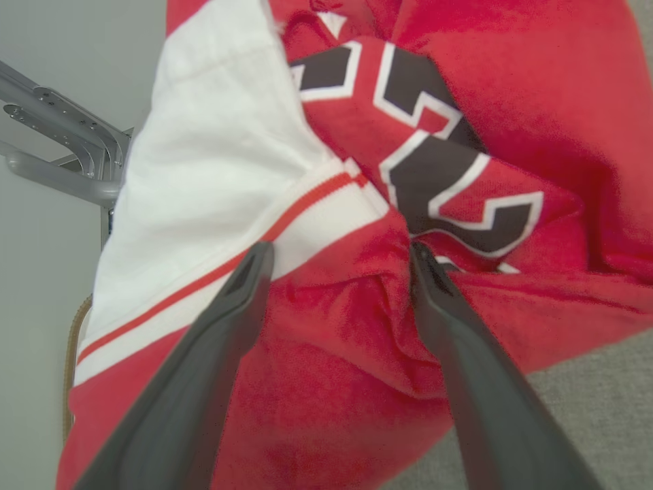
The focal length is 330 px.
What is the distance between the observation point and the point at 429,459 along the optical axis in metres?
0.128

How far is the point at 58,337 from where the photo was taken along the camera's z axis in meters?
0.488

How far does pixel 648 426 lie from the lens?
0.110 m

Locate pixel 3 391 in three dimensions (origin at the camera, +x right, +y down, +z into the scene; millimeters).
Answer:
(-402, 183, 399)

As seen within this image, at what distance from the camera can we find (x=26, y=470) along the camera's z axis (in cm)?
39.0

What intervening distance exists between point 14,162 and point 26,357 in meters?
0.296

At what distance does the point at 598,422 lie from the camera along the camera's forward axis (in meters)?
0.115

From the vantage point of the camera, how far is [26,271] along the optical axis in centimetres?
47.3

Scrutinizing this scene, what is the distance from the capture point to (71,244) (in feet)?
1.793

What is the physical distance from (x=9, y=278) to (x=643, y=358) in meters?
0.648

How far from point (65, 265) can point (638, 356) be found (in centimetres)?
67.5

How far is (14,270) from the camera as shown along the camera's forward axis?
45.7 cm

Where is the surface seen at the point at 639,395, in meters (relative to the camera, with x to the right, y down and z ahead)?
(0.110, 0.053, 0.113)

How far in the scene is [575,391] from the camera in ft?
0.392

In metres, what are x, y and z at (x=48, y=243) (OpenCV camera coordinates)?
(-0.438, -0.001, 0.514)
